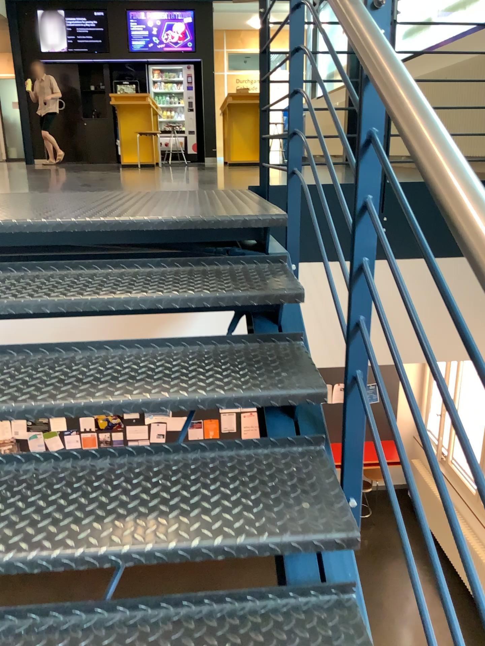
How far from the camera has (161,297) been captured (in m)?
1.53

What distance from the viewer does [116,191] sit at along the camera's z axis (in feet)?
8.59

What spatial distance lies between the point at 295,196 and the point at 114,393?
0.92m

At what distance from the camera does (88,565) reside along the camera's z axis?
1.02 metres

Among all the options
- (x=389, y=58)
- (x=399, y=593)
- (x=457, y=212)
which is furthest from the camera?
(x=399, y=593)

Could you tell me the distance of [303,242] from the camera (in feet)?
5.60

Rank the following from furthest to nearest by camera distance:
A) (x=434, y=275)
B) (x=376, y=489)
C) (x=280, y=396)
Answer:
(x=280, y=396), (x=376, y=489), (x=434, y=275)

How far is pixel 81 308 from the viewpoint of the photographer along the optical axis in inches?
59.3

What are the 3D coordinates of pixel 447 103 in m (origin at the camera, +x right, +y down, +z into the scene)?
(1.10, -1.14, 2.88)

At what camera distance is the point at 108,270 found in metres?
1.73

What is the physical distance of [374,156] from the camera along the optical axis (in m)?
1.10

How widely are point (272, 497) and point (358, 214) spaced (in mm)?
640

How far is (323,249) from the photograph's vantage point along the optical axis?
157cm

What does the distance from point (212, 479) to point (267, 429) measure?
21 centimetres

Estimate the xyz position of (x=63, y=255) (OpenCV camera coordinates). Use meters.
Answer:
(-0.63, -0.22, 1.91)

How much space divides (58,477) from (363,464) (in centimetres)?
71

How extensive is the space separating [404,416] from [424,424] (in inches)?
3.6

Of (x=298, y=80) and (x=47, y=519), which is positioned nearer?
(x=47, y=519)

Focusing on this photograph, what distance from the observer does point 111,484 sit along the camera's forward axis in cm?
120

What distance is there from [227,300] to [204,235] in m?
0.34

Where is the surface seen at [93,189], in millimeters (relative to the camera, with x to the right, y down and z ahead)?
(-748, -640, 2719)

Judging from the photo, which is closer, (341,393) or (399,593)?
(399,593)

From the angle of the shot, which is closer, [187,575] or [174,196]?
[187,575]
